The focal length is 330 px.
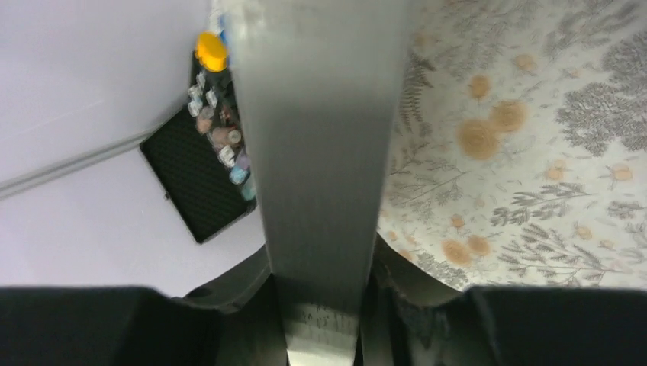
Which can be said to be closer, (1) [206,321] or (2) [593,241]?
(1) [206,321]

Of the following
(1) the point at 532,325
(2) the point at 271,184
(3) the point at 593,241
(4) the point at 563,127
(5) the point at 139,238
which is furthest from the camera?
(5) the point at 139,238

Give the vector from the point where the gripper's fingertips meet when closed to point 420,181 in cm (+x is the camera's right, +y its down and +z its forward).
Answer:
(12.5, -2.5, 28.5)

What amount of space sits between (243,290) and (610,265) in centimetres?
36.2

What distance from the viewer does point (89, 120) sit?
74.4cm

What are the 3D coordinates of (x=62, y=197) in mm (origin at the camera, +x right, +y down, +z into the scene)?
(-671, 28, 830)

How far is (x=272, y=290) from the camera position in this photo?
0.074 meters

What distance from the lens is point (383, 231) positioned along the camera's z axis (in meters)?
0.548

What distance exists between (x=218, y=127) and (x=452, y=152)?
56.7cm

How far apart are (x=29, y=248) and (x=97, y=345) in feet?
3.344

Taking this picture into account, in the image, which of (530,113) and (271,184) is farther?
(530,113)

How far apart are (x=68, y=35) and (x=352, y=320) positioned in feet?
2.157

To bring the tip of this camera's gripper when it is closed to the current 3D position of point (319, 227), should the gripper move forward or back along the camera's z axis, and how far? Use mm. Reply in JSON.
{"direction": "back", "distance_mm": 72}

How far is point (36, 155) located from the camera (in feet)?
2.456

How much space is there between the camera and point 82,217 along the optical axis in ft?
2.741

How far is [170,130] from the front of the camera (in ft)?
2.943

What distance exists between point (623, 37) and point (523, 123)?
0.299 feet

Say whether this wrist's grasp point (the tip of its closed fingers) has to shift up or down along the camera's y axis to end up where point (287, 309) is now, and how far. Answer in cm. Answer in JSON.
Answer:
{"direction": "down", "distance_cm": 1.9}

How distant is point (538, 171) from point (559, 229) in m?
0.063

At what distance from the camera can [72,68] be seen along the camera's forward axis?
581 mm

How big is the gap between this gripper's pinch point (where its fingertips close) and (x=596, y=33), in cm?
24.9

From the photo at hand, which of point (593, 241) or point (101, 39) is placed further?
point (101, 39)

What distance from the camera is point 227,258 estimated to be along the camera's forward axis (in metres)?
0.955

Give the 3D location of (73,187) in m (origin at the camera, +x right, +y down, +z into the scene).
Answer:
(-0.656, 0.003, 0.846)

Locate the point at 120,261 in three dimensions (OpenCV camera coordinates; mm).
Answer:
(-534, 192, 846)

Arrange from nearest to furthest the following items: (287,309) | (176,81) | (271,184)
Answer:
(271,184) → (287,309) → (176,81)

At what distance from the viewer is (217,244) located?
95.4 centimetres
